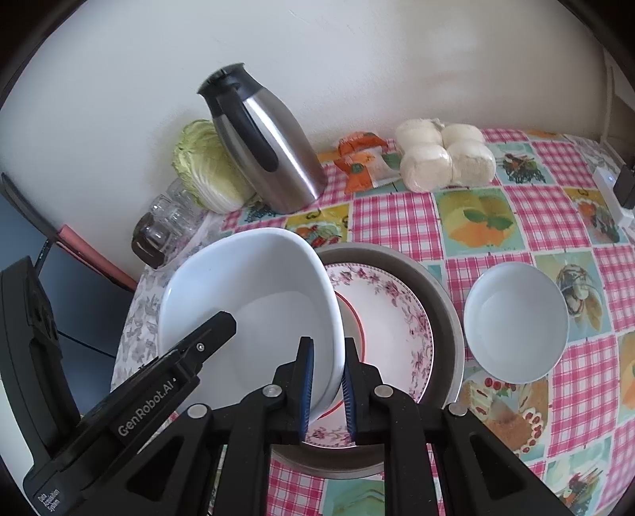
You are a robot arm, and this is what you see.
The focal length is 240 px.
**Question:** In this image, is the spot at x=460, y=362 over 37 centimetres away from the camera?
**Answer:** Nope.

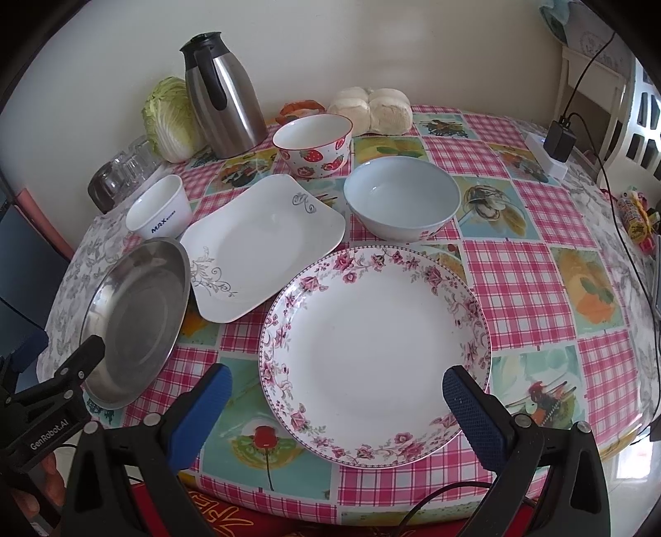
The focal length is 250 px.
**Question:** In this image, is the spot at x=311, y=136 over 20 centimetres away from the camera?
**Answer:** Yep.

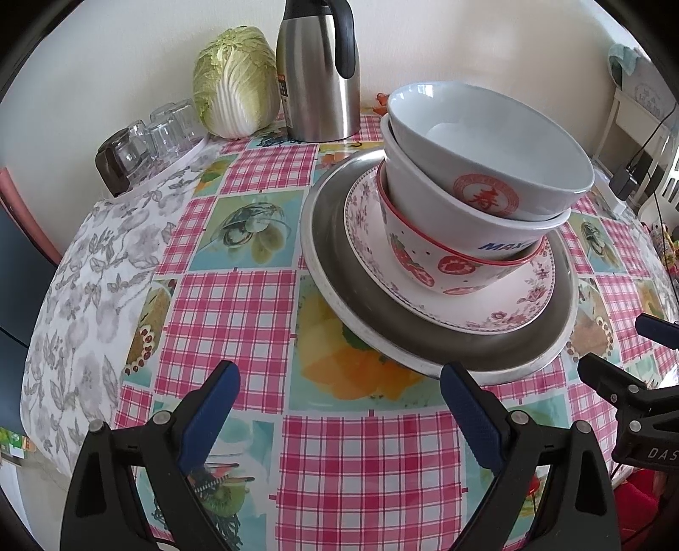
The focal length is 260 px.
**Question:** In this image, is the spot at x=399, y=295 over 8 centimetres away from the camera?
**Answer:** Yep.

